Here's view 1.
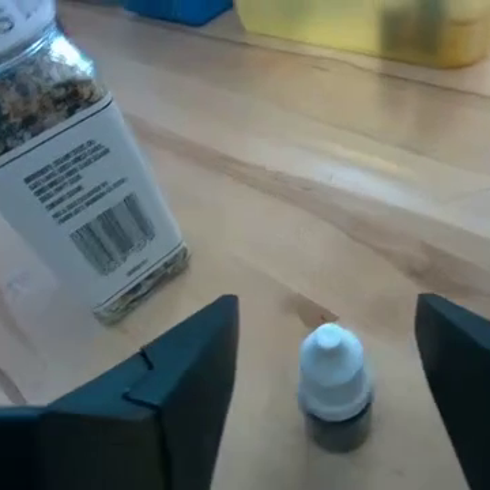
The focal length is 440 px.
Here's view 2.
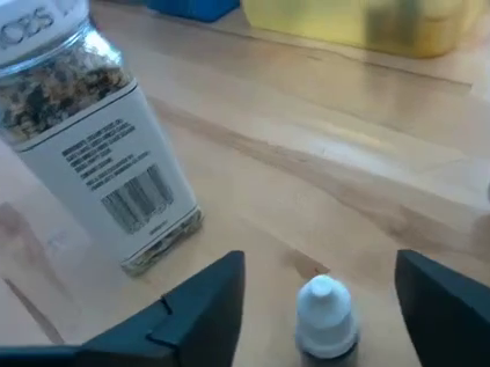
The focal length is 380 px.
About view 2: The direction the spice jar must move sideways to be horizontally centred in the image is right.
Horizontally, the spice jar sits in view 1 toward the left.
